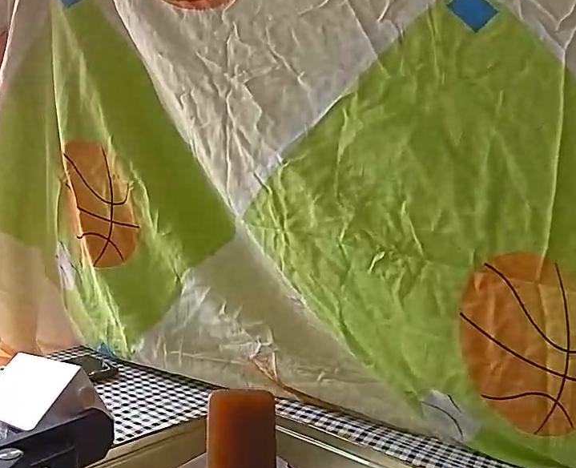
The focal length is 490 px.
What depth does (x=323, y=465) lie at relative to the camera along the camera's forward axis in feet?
1.144

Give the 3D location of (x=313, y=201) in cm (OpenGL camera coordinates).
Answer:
(2.5, 3.2, -47.9)

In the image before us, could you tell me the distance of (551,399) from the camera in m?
0.383

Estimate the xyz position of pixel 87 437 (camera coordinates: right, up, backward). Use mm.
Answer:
(-65, -63, -138)

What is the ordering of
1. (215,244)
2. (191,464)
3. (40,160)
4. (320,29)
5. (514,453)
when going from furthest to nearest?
(40,160) → (215,244) → (320,29) → (514,453) → (191,464)

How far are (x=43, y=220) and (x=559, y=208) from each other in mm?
637

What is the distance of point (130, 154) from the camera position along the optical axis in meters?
0.576

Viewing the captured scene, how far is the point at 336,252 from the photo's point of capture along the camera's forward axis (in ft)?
1.560

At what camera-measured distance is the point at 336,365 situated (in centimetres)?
49.9

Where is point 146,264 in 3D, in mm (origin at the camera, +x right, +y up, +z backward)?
(-169, -33, -575)

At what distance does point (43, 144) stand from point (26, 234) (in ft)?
0.447

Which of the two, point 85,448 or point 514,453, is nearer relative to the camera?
point 85,448

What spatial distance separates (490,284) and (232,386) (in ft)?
1.010

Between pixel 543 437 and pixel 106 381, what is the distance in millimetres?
481

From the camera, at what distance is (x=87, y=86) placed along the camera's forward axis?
59.4 cm

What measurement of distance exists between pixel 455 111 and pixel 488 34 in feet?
0.295

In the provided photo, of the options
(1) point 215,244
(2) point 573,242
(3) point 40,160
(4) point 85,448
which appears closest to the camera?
(4) point 85,448

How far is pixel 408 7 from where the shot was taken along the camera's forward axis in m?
0.445

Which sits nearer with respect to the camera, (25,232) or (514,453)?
(514,453)

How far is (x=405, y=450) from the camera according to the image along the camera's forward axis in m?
0.431

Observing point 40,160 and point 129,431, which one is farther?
point 40,160

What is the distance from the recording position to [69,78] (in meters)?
0.605

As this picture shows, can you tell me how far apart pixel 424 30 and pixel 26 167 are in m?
0.553
